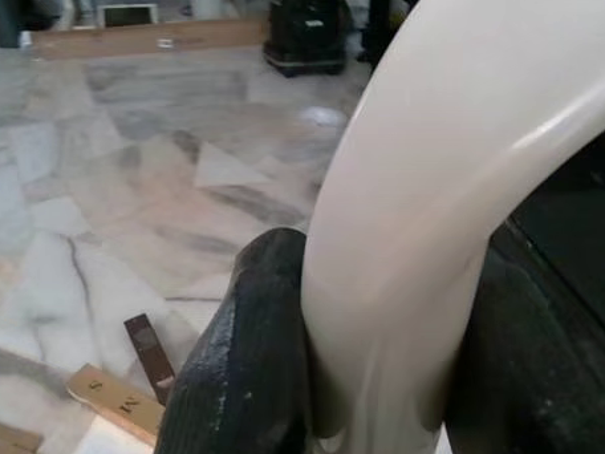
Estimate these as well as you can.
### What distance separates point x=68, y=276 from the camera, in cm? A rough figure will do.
108 cm

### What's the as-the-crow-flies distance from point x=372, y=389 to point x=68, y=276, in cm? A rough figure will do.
113 cm

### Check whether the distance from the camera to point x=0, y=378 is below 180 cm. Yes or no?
Yes

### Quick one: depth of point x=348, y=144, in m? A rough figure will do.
0.06 m

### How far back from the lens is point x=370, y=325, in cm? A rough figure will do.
6 cm

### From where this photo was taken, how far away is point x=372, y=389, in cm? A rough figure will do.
7 cm

